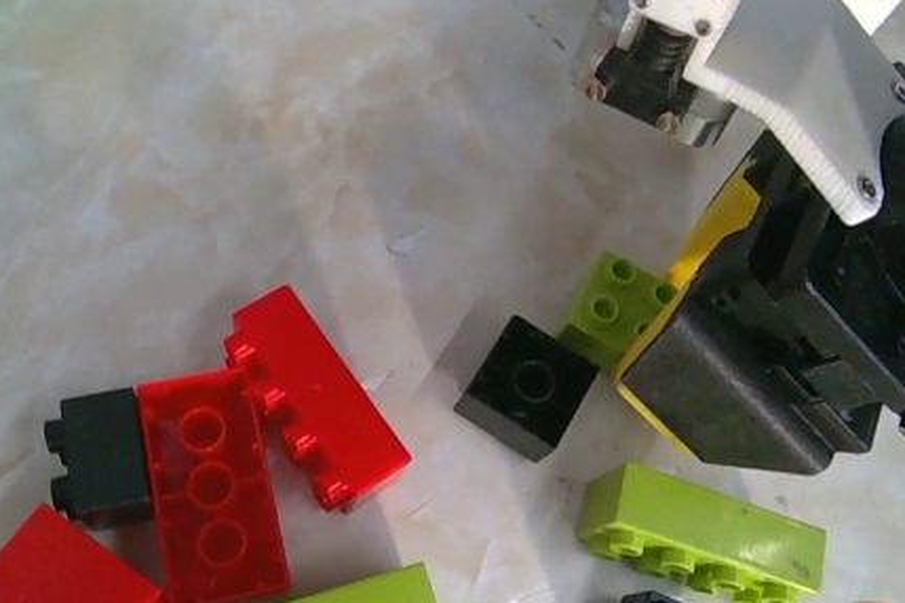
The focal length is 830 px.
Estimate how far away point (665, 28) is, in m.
0.185
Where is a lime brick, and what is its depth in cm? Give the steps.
Position in the image: (652, 521)
Opposite edges: (586, 498), (820, 581)
Apparent size = √((820 − 586)² + (581 − 498)²) = 248 px
True size ≈ 6.9 cm
Distance from the camera = focal length × true size / apparent size = 830 × 6.9 / 248 = 23.1 cm
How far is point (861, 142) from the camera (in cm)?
18.4
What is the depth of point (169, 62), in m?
0.301
